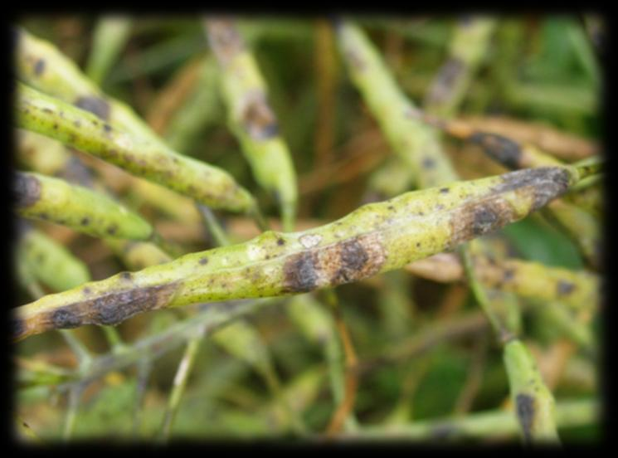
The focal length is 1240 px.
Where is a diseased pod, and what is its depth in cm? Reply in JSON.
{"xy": [309, 250], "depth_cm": 11.9}
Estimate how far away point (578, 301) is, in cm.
15.9
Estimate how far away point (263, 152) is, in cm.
16.4
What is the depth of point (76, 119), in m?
0.131
